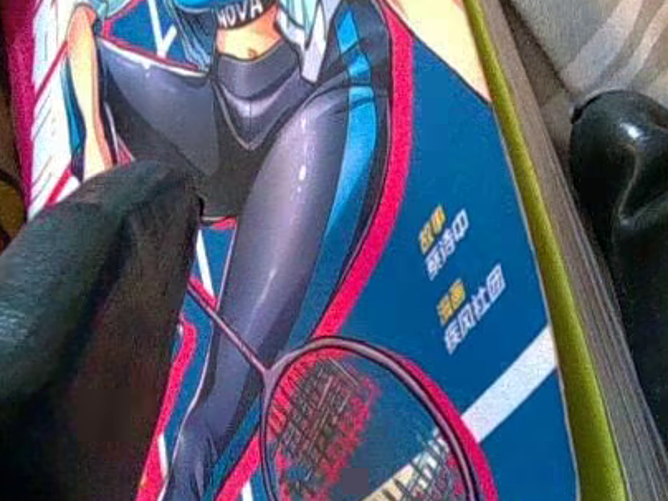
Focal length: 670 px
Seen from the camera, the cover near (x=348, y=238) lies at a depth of 0.113 metres.
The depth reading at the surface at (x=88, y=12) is 0.185 metres.
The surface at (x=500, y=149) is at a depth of 0.094 metres.
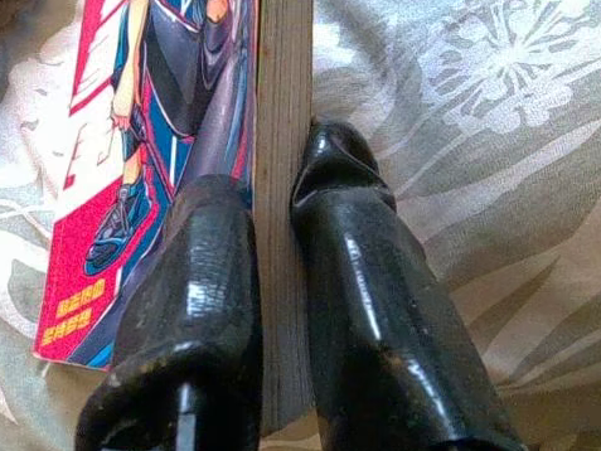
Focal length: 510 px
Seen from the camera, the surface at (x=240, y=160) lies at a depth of 0.093 metres.
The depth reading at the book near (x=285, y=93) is 0.096 metres.
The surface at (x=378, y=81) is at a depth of 0.177 metres.
